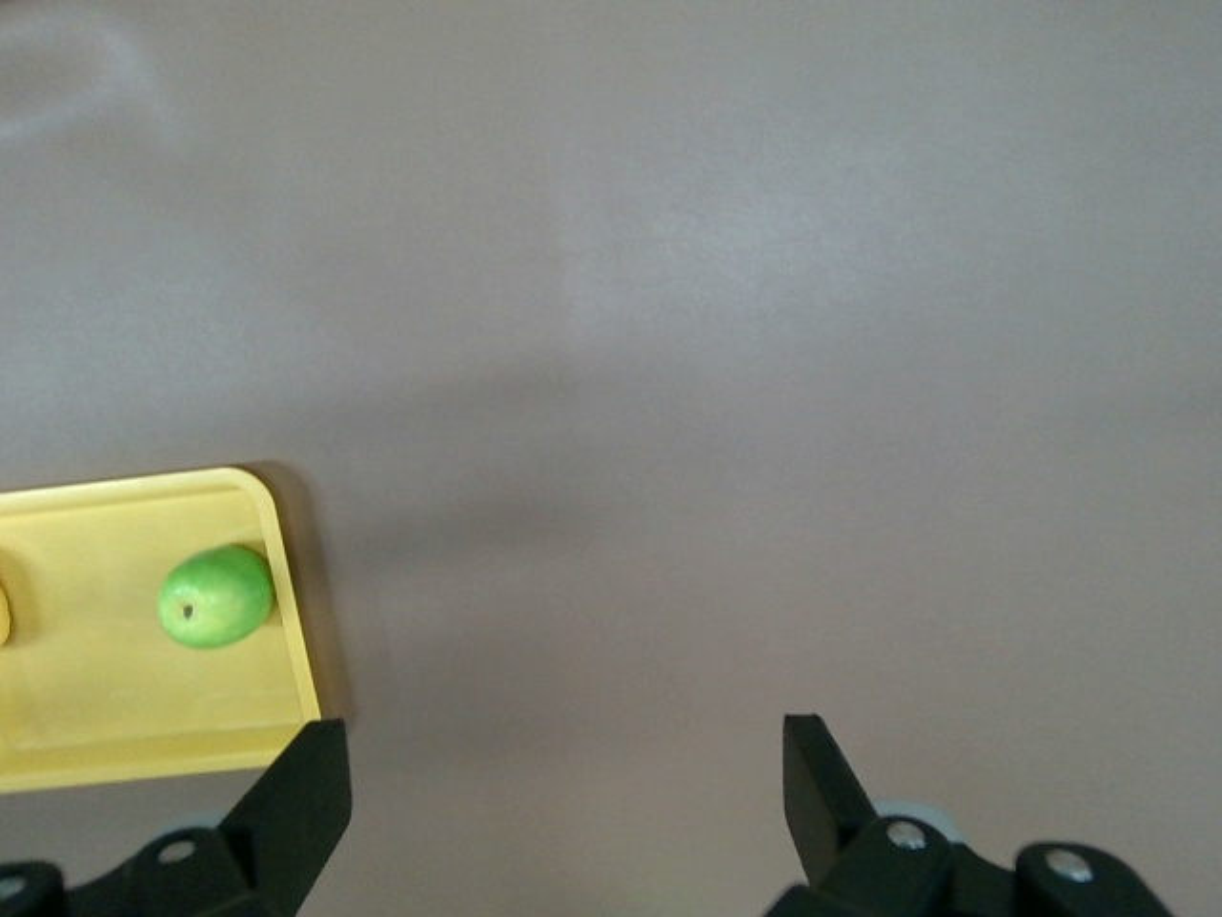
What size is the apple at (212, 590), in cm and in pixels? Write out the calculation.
Physical span ~ 7.4 cm
Edges: (200, 553), (230, 642)
Apparent span = sqrt((230 - 200)**2 + (642 - 553)**2) = 94 px
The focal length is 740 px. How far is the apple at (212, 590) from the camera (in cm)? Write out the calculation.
Distance from the camera = focal length * physical span / apparent span = 740 * 7.4 / 94 = 58.3 cm
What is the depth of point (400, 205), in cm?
56.6
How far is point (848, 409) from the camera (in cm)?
58.9
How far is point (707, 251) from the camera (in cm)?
56.7
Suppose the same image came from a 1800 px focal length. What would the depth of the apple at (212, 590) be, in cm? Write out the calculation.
Distance from the camera = focal length * physical span / apparent span = 1800 * 7.4 / 94 = 141.7 cm
